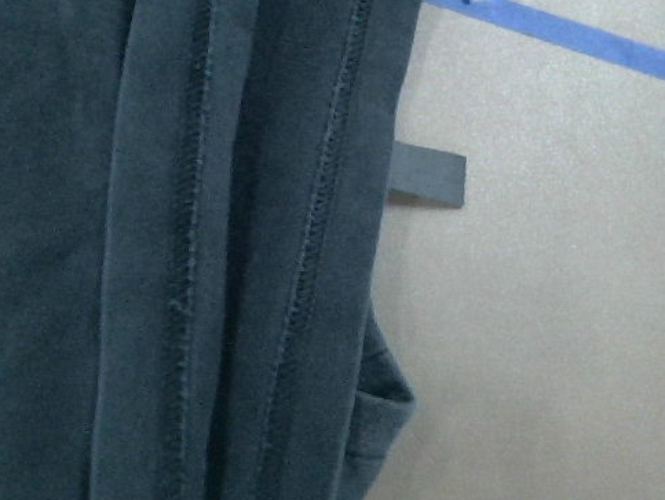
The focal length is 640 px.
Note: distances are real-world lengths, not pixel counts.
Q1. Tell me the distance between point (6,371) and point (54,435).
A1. 2.1 cm.

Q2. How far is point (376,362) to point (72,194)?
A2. 9.5 cm.

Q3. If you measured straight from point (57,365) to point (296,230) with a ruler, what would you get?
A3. 7.2 cm.

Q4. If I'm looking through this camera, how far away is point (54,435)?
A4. 16.2 cm.

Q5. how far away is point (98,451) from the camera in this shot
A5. 16.1 cm.

